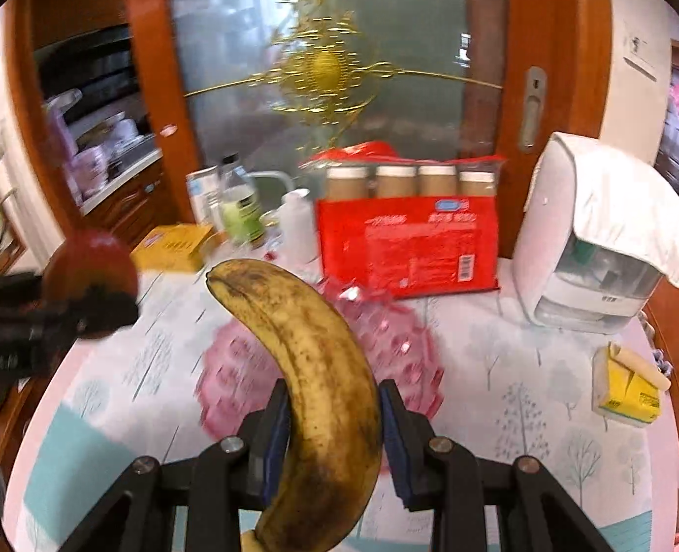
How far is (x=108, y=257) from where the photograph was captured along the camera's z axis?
123 mm

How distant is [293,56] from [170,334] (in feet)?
1.737

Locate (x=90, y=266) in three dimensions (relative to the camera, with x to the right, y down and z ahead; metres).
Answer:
(-0.125, -0.009, 0.114)

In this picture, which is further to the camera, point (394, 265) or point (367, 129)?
point (367, 129)

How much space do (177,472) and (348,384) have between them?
61 mm

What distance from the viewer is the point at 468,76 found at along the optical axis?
1.294ft

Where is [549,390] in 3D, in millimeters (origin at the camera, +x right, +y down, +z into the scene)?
(304, 154, 333)

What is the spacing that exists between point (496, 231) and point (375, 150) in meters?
0.222

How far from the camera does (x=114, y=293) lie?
12.4cm

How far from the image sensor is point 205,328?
0.449m

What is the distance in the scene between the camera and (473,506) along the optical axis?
0.046 m

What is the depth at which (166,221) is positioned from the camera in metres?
1.533

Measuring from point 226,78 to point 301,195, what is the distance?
0.307 metres

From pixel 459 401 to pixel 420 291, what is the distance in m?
0.174

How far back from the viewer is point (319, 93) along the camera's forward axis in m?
0.466

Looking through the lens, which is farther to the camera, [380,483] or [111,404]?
[111,404]

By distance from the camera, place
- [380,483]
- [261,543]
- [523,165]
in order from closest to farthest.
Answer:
[261,543] < [380,483] < [523,165]

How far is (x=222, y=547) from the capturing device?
36 millimetres

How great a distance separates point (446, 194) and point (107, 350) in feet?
2.053

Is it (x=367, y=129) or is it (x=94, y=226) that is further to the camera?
(x=94, y=226)

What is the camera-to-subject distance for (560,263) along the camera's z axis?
1.084 ft

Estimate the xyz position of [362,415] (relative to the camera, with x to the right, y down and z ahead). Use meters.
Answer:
(0.008, 0.046, 0.092)

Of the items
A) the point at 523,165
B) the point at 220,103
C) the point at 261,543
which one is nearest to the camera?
the point at 261,543
